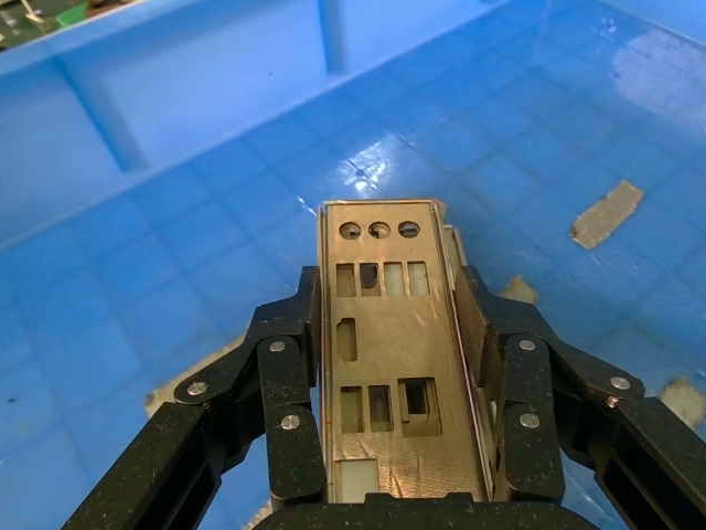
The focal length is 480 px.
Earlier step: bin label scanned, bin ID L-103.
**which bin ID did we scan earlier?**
L-103

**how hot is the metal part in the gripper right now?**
Can't tell from a photo

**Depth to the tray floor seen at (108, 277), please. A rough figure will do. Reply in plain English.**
Maybe 192 mm.

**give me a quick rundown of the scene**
A black two-jaw gripper is holding a long metal part with several cutouts. Below it is a shiny blue surface with a grid pattern and a raised blue wall along one side. A few worn, greyish-tan patches are scattered on the blue surface.

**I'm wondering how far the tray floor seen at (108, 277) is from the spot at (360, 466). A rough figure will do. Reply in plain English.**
About 127 mm, straight-line.

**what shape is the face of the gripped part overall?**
Long rectangle

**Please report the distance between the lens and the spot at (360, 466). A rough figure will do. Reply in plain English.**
Looks like 131 mm.

